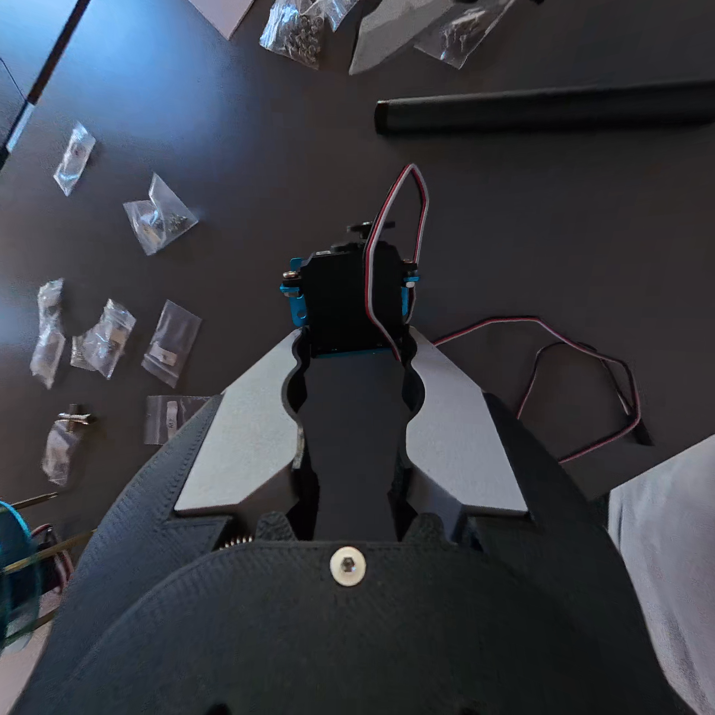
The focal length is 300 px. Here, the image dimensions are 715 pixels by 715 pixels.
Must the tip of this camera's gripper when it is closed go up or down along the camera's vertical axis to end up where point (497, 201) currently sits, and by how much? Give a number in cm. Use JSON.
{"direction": "up", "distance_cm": 7.0}

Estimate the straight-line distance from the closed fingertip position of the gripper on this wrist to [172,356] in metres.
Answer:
0.176

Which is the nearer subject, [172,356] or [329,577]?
[329,577]

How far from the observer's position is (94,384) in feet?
0.919

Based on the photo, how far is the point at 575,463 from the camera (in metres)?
0.147

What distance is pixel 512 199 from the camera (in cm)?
16.0

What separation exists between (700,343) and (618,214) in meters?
0.069

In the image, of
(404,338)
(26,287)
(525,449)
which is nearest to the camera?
(525,449)

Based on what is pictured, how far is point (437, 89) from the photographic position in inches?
6.88

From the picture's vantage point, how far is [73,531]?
28.6 centimetres

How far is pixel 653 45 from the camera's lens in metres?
0.140

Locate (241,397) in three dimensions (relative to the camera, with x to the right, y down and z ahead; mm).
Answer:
(-36, 12, 92)

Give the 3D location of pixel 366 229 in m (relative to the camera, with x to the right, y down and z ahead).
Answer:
(0.004, -0.052, 0.121)

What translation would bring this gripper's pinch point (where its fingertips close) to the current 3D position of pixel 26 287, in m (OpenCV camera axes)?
(-0.355, -0.061, 0.170)

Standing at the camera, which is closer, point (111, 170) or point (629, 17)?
point (629, 17)

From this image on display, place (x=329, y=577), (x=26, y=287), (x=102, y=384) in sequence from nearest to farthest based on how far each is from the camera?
(x=329, y=577) → (x=102, y=384) → (x=26, y=287)

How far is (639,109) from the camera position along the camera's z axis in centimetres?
13.2

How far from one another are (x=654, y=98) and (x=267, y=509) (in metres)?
0.216

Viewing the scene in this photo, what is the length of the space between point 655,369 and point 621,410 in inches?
0.91

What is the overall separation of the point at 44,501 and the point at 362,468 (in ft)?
1.073

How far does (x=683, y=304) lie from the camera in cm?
13.4

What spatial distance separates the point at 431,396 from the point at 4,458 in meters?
0.489

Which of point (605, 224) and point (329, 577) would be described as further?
point (605, 224)

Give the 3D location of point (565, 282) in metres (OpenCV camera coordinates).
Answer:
(0.104, -0.038, 0.150)

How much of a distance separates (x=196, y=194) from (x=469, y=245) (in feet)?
0.706

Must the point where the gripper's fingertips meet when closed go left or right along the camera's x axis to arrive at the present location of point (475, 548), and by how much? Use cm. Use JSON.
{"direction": "right", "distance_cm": 2.4}

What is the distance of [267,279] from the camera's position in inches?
8.45
